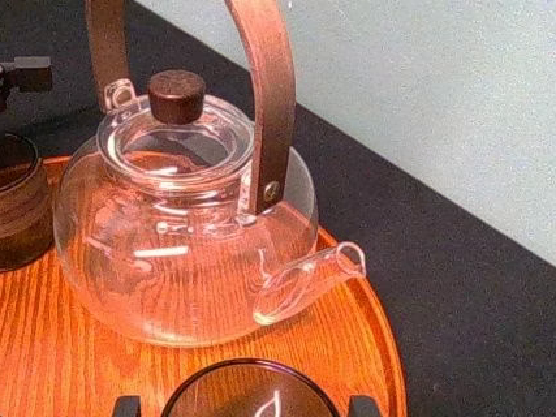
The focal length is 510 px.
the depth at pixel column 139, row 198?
22.9 cm
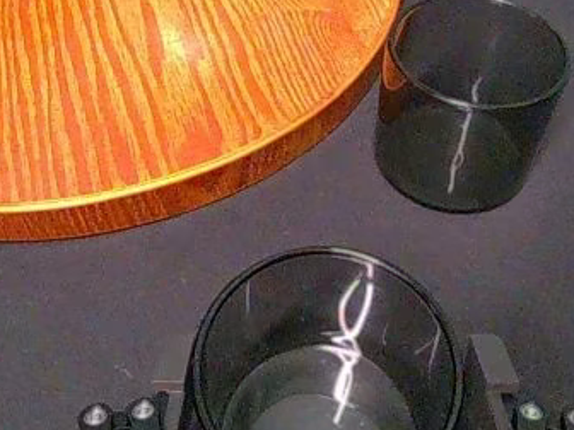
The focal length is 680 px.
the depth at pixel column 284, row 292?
18.8 cm
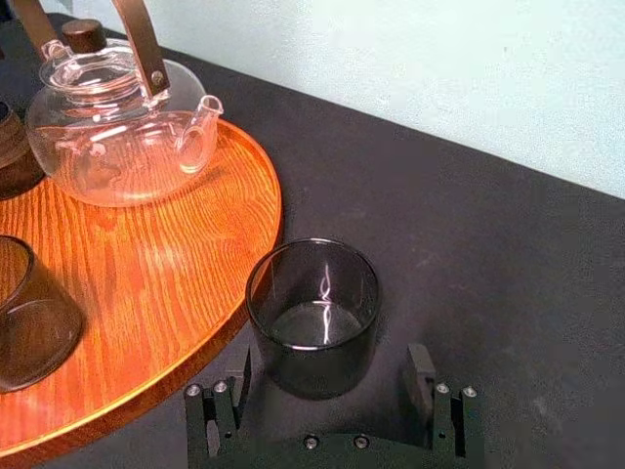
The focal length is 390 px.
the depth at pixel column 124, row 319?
23.7 cm
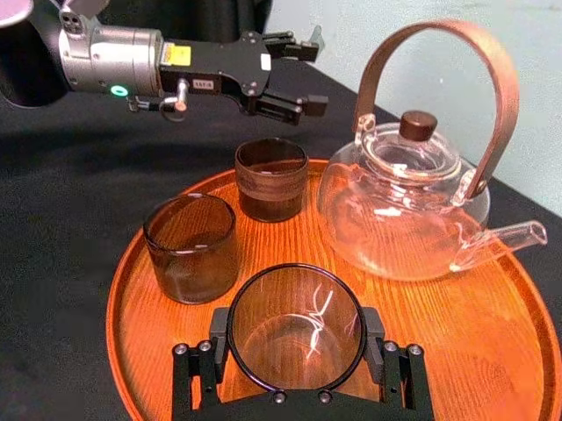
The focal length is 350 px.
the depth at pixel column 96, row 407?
20.8 cm
